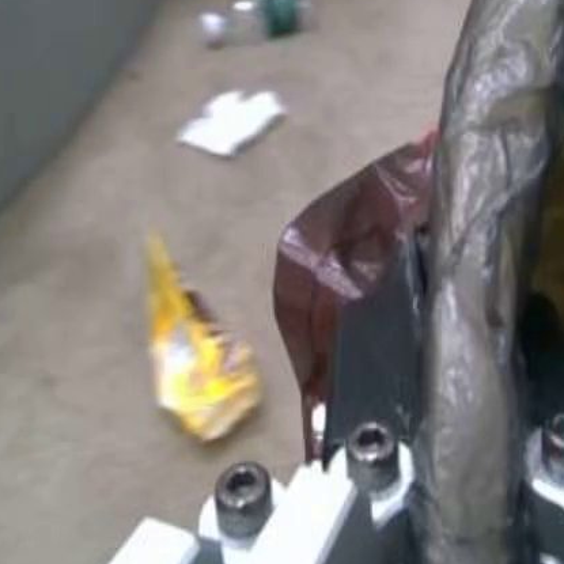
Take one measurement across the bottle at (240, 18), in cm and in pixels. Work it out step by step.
Actual span ≈ 17.2 cm
Edges: (202, 28), (309, 1)
Span in the image = sqrt((309 - 202)^2 + (28 - 1)^2) = 110 px
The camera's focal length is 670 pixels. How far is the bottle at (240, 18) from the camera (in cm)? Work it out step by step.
Distance = focal length * actual span / span in the image = 670 * 17.2 / 110 = 104.8 cm
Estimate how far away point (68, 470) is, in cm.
54.2
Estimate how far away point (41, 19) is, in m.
0.776
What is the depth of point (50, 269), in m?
0.697
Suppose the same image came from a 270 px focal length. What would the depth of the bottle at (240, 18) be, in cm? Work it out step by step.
Distance = focal length * actual span / span in the image = 270 * 17.2 / 110 = 42.2 cm
